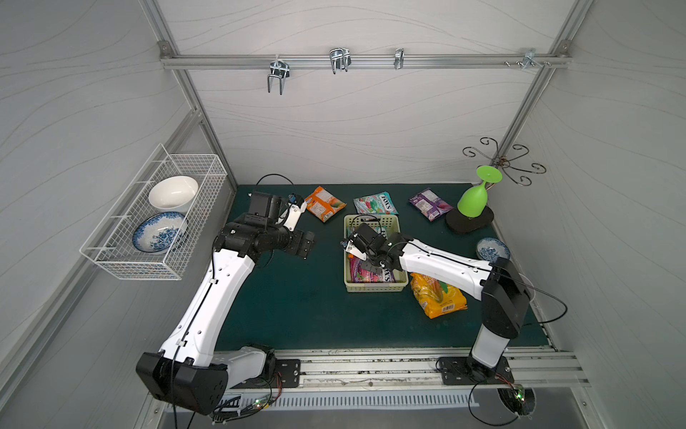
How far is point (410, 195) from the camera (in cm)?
118.6
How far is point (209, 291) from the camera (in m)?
0.432
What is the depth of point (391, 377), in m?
0.747
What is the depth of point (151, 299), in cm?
72.9
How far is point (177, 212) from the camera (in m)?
0.659
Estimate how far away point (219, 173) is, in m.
0.786
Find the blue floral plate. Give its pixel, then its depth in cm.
(156, 233), 65.7 cm
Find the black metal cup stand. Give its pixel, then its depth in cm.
(498, 162), 88.0 cm
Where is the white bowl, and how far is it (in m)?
(176, 191), 0.734 m
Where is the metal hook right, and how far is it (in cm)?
(530, 58), 79.3 cm
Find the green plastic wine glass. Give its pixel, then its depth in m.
(472, 202), 0.870 m
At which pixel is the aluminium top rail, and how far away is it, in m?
(167, 59), 0.780 m
